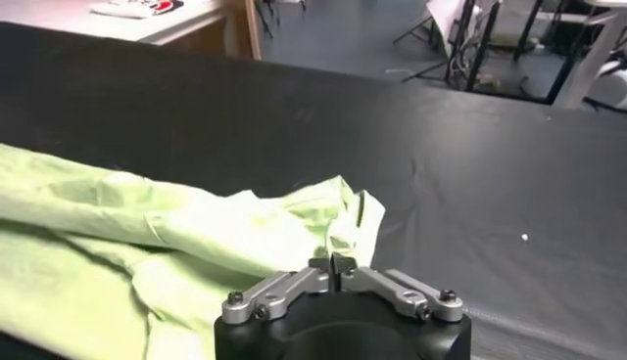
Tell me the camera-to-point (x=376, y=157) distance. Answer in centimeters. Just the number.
42.0

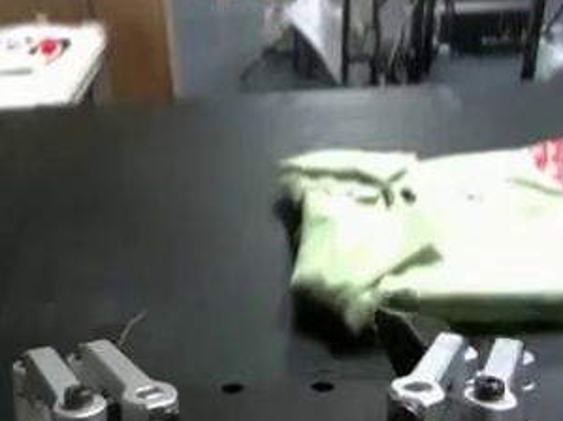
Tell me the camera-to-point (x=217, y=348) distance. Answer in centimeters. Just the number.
36.3

